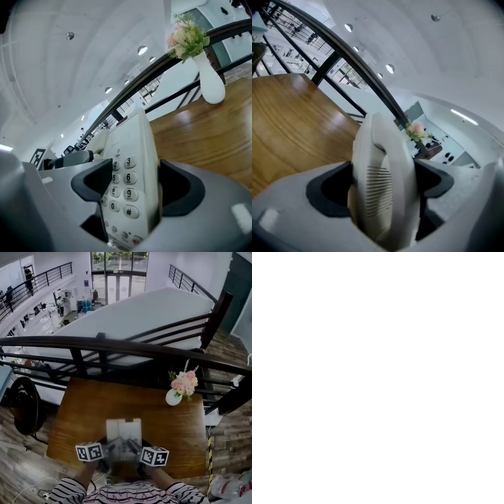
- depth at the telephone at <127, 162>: 8.7 centimetres
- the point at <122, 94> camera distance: 58.3 centimetres
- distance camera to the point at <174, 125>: 32.6 centimetres
